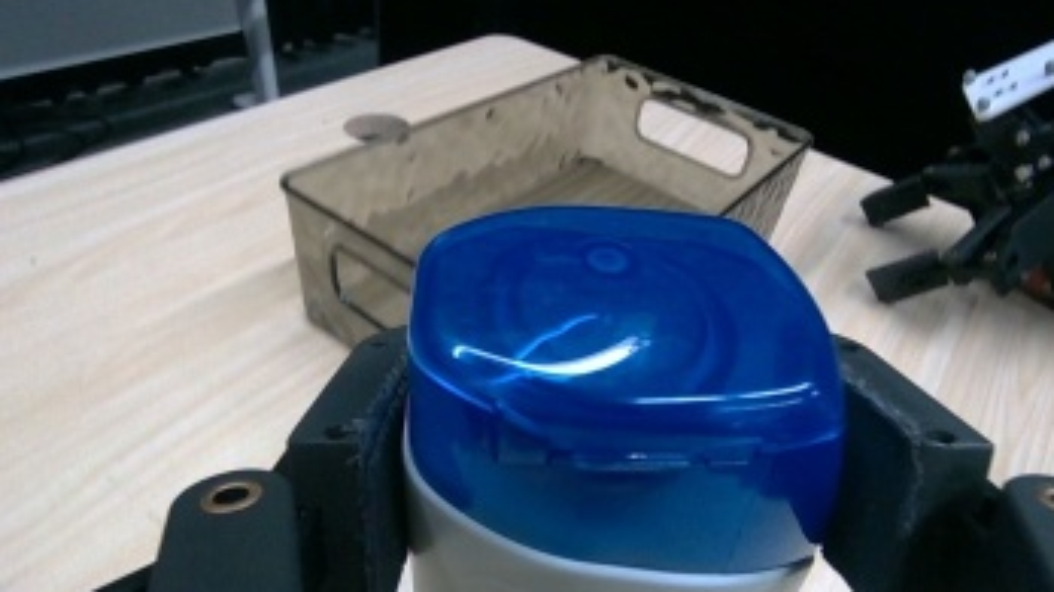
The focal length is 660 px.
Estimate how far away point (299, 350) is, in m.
0.31
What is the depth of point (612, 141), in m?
0.47
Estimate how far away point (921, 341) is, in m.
0.38
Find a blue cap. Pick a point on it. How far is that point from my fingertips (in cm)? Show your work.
Where the fingertips would meet: pixel (603, 371), depth ≈ 11.4 cm
Blue cap: pixel (624, 381), depth ≈ 6.9 cm
Forward = object depth − fingertip depth = 6.9 − 11.4 = -4.5 cm
Right of the fingertips ≈ -0.2 cm
Down from the fingertips ≈ -0.2 cm
Distance = √(forward² + right² + down²) = √((-4.5)² + (-0.2)² + (-0.2)²) = 4.5 cm
